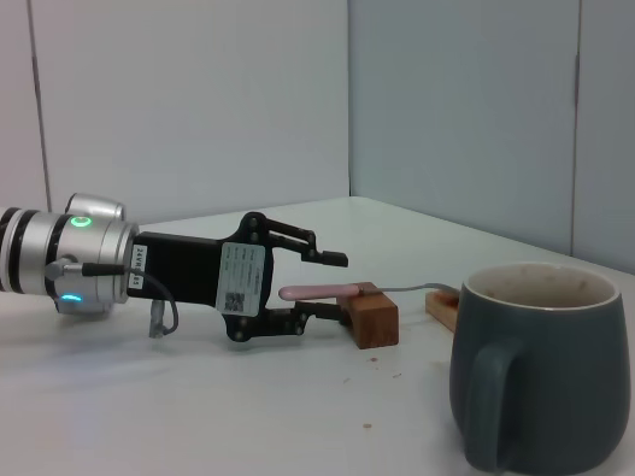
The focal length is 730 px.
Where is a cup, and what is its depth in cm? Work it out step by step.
Position in the image: (540, 362)
Edges: (451, 369), (628, 369)
Span in pixels = 628 - 451 = 177 px
Physical span ≈ 8.7 cm
Depth = focal length × physical span / span in pixels = 730 × 8.7 / 177 = 35.9 cm
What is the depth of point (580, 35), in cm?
69.3
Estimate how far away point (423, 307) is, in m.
0.604
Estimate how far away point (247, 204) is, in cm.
99.4
